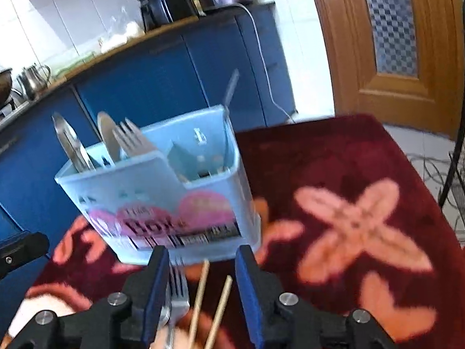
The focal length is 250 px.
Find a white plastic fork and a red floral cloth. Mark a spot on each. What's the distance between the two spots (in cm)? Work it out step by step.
White plastic fork: at (130, 139), depth ~ 19.0 cm
Red floral cloth: at (354, 230), depth ~ 22.6 cm
Gap in the image plane ~ 23.4 cm
Depth gap = 22.6 - 19.0 = 3.6 cm
Straight-line distance = sqrt(gap in the image plane**2 + depth gap**2) = sqrt(23.4**2 + 3.6**2) = 23.7 cm
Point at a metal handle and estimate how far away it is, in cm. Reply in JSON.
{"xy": [6, 146], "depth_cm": 52.3}
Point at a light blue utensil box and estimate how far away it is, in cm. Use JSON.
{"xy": [185, 195], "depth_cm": 21.7}
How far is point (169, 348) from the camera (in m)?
0.194
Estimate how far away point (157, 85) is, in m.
0.831
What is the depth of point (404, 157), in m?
0.267
